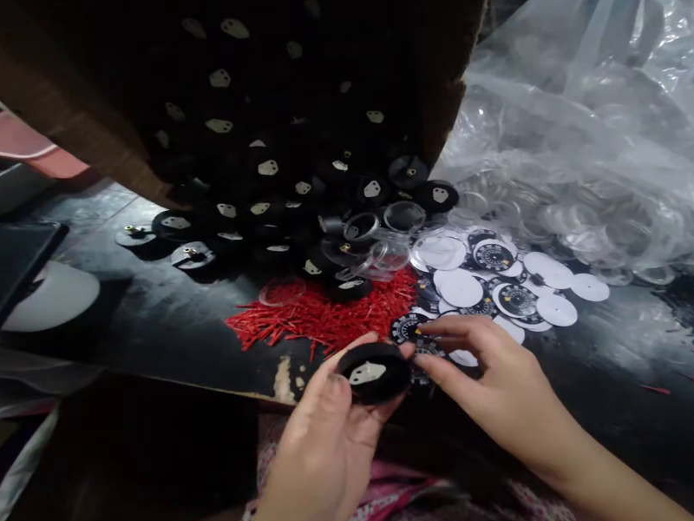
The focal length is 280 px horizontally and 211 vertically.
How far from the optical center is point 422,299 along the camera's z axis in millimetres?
295

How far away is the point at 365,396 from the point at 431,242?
0.691 feet

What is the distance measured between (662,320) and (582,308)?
8.9cm

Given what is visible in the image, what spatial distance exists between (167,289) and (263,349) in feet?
0.472

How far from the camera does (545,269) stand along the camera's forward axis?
0.294m

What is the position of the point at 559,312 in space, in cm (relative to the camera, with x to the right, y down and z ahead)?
(23.0, 7.6, 26.6)

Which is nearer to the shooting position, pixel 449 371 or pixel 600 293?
pixel 449 371

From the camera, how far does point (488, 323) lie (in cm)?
19.4

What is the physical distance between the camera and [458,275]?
11.47 inches

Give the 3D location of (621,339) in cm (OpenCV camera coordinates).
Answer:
(28.7, 11.3, 24.4)

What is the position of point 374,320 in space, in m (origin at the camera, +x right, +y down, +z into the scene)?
(0.029, 0.079, 0.276)

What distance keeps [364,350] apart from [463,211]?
0.252m

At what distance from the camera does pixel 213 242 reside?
0.358 m

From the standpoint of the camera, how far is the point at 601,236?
28.4 cm

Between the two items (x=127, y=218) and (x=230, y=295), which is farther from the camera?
(x=127, y=218)

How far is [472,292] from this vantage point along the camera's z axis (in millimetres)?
281

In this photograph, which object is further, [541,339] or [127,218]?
[127,218]

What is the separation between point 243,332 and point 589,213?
0.426m

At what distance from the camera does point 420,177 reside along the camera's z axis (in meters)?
0.307

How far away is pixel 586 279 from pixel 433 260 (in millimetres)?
189

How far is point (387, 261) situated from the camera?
324 millimetres
